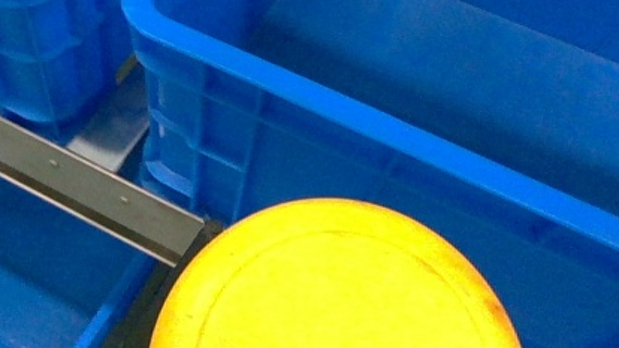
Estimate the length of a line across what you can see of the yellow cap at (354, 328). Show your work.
True span ≈ 3.9 cm
Edges: (154, 328), (513, 328)
Apparent span = 513 - 154 = 359 px
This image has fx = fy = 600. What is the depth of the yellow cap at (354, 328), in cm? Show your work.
Depth = focal length × true span / apparent span = 600 × 3.9 / 359 = 6.5 cm
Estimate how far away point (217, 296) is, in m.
0.066
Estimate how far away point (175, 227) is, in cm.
40.0
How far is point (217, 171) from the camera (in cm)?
33.8
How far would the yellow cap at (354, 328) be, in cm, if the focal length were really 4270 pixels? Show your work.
Depth = focal length × true span / apparent span = 4270 × 3.9 / 359 = 46.4 cm
